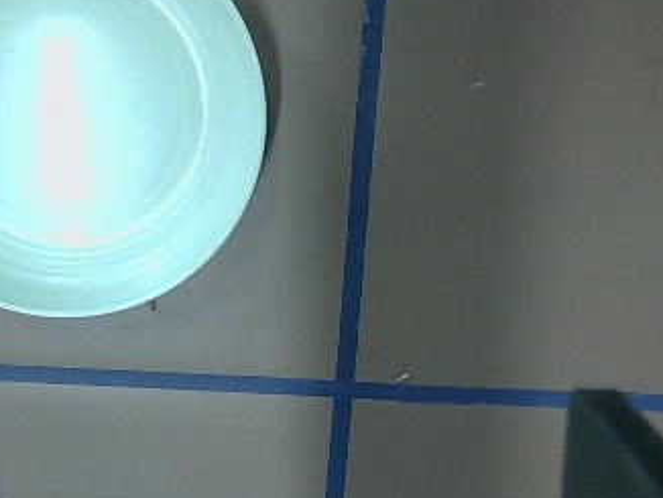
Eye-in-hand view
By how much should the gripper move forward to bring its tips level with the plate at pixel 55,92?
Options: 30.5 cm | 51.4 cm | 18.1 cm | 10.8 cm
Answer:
30.5 cm
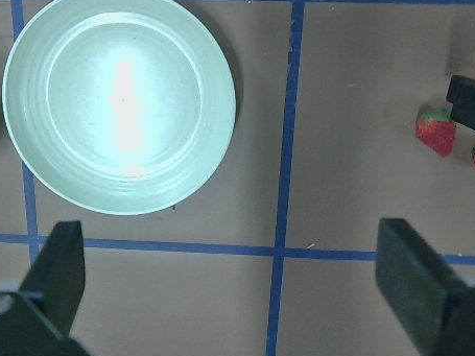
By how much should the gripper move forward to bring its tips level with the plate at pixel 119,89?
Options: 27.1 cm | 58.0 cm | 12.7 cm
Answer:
27.1 cm
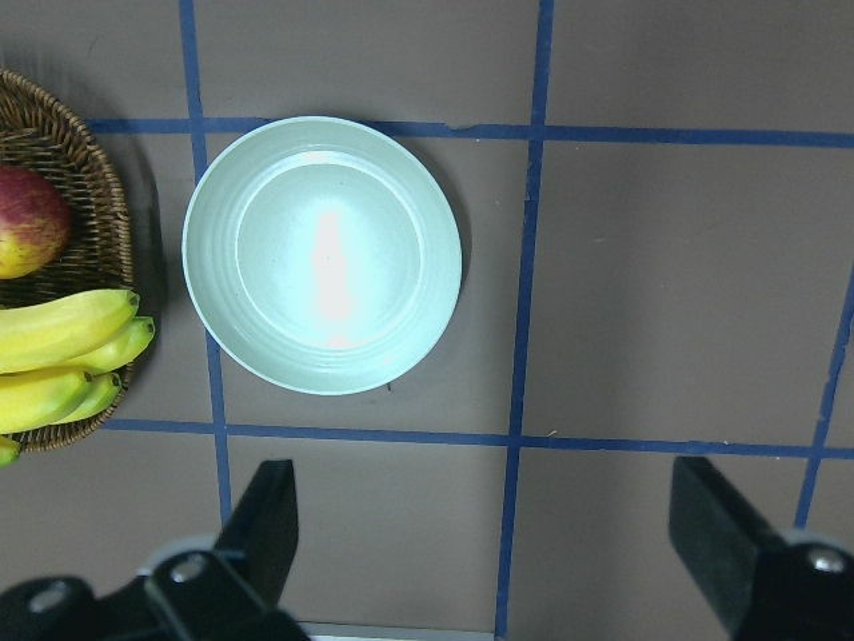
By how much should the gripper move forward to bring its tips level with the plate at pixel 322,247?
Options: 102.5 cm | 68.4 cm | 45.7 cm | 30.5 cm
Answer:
30.5 cm
